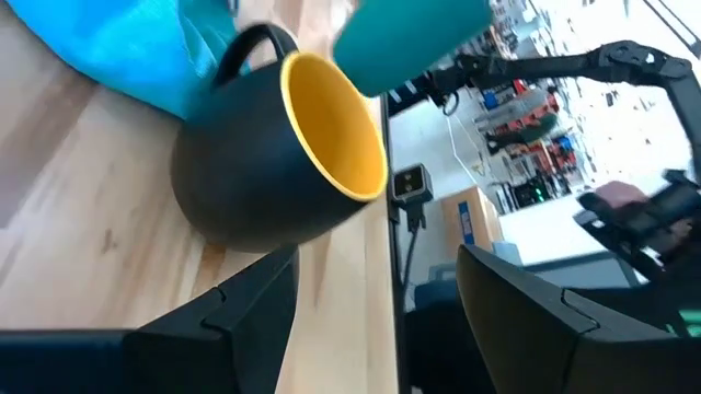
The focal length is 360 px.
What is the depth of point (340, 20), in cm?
56.6
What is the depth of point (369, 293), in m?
0.366
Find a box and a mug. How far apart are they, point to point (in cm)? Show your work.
Box: pixel (471, 215), depth ~ 311.4 cm
Mug: pixel (278, 162), depth ~ 16.5 cm
Difference across the image ~ 108.7 cm
Depth difference = 311.4 - 16.5 = 294.9 cm
Distance = sqrt(difference across the image**2 + depth difference**2) = sqrt(108.7**2 + 294.9**2) = 314.3 cm
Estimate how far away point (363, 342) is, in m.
0.328
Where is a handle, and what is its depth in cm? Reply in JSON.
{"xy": [264, 31], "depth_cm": 21.5}
